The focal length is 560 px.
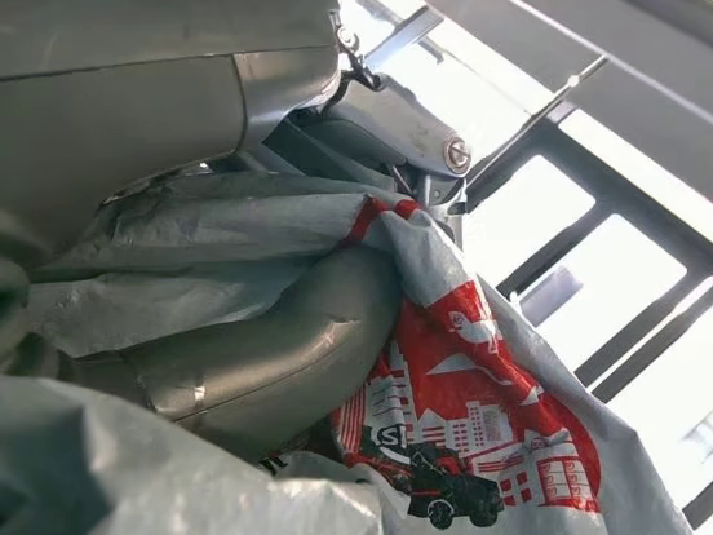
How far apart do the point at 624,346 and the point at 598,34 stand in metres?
1.833

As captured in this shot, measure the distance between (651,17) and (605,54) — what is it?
0.326 m

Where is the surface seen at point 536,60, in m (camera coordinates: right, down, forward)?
(1.084, -1.244, 3.234)

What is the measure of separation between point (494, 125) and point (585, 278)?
3.539 feet

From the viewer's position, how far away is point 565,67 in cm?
312.2

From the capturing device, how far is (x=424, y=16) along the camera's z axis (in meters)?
3.737

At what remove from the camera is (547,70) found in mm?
3170

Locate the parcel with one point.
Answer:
(473, 430)

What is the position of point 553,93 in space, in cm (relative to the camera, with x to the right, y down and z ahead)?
(113.3, -99.7, 308.6)

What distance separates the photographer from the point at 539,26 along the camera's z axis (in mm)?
3325

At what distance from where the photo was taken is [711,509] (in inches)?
82.48

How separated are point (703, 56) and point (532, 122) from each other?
0.929 meters

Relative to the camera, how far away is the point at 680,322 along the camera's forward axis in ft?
7.897

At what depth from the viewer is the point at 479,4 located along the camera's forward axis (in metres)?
3.624

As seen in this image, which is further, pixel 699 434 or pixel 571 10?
pixel 571 10

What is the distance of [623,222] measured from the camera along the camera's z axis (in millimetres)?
2727
